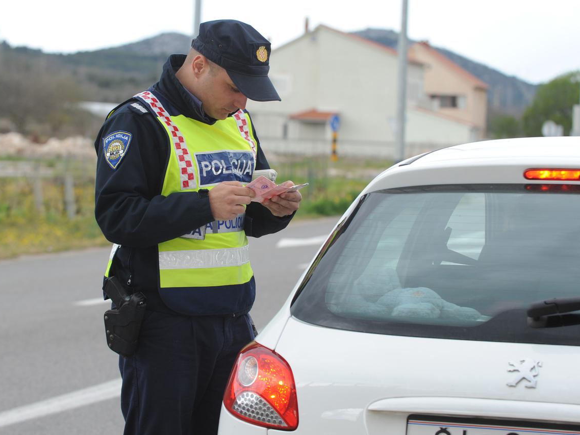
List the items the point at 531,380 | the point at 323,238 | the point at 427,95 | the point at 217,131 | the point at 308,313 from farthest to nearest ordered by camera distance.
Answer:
the point at 427,95
the point at 323,238
the point at 217,131
the point at 308,313
the point at 531,380

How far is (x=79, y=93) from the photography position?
57948mm

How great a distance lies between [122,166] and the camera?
2.43 metres

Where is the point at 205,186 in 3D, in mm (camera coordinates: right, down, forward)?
(-296, -108, 2596)

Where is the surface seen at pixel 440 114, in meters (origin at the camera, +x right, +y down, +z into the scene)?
(10.96, -7.51, 54.08)

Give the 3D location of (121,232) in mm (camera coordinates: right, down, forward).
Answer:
(-550, 48, 2402)

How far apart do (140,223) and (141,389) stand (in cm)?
60

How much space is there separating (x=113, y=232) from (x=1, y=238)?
10597mm

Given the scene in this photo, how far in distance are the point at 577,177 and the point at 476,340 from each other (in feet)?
1.88

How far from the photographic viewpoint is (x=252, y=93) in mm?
2590

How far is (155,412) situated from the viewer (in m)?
2.52

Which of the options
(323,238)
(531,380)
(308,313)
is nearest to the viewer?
(531,380)

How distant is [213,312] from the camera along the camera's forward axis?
2.57 meters

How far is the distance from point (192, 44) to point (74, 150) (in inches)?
1402

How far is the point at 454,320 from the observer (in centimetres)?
205

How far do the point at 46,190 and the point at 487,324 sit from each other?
46.0ft

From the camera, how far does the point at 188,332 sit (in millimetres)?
2550

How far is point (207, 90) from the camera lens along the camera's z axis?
2592 millimetres

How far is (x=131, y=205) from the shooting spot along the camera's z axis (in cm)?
240

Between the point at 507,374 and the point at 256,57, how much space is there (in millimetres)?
1377

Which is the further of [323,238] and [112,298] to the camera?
[323,238]

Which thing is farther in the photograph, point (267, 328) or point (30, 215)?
point (30, 215)

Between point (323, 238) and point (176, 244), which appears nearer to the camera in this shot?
point (176, 244)
